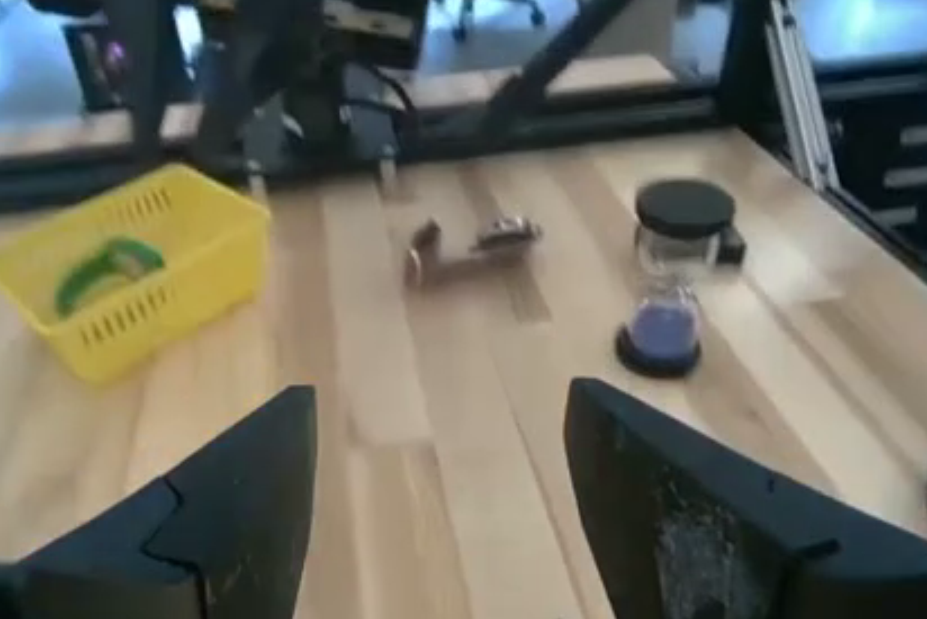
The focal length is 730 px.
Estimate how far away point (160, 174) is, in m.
0.509
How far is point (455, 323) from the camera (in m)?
0.447
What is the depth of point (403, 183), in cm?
58.9
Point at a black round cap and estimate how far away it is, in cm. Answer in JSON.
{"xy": [685, 208], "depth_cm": 34.8}
